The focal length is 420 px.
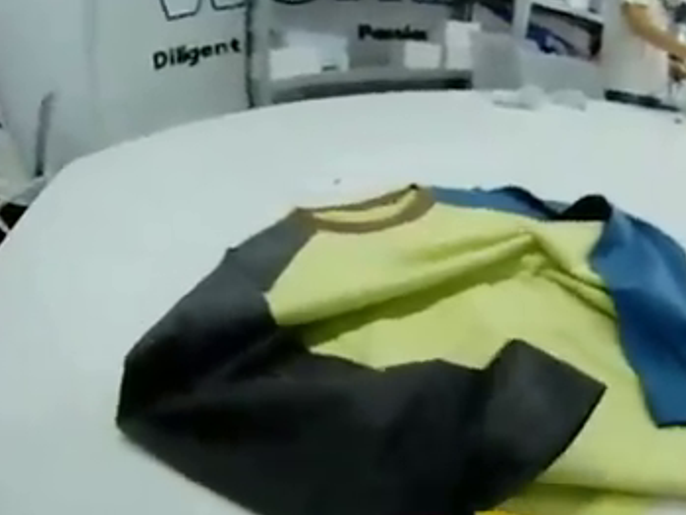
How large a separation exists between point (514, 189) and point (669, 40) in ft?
4.915

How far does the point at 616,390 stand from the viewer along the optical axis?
0.177 m

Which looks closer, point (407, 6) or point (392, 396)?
point (392, 396)

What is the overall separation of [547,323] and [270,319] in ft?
0.534

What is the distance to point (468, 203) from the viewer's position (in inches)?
15.00

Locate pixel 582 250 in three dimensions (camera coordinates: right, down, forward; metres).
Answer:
(0.168, -0.009, 0.263)

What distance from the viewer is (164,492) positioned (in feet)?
0.523

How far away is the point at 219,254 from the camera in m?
0.339

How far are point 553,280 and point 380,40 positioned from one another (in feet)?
8.926

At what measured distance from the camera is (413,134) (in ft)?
2.068

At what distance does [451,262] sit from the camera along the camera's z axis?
0.262m

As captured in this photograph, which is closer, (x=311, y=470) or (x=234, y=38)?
(x=311, y=470)

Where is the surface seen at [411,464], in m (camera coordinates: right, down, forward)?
(0.019, 0.065, 0.119)

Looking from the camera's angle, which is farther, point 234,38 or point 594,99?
point 234,38

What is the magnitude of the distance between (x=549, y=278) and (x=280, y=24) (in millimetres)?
2555

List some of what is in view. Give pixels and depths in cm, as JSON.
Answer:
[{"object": "garment", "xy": [449, 307], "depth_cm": 24.8}, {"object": "blue sleeve", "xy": [665, 317], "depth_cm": 19.4}]

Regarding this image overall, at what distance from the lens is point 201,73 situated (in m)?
2.251

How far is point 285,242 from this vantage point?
33.0 cm
